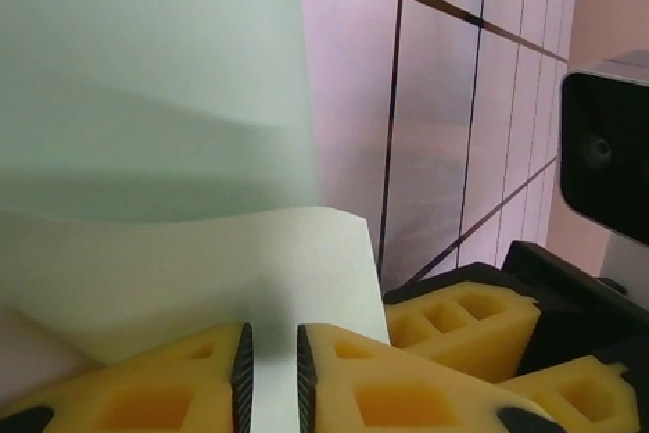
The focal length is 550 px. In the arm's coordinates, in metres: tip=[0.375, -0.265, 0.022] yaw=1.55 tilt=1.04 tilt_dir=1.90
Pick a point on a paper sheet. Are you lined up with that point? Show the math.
Paper sheet: at (67, 60)
Going straight down, the gripper lands at: (254, 340)
Gap right in the image ≈ -0.028 m
Gap up in the image ≈ 0.048 m
Image right, in the arm's axes = (cos(yaw), sin(yaw)) = (cos(1.55), sin(1.55)) = (0.021, 1.000)
Image up, in the arm's axes = (-sin(yaw), cos(yaw)) = (-1.000, 0.021)
Move = gap right · image right + gap up · image up = -0.028 · (0.021, 1.000) + 0.048 · (-1.000, 0.021) = (-0.049, -0.027) m
Goal = tip + move = (0.375, -0.265) + (-0.049, -0.027) = (0.326, -0.292) m
Distance to move = √((-0.049)² + (-0.027)²) = 0.056 m
Lined up (within 0.02 m)? 0.056 ≥ 0.02, so no
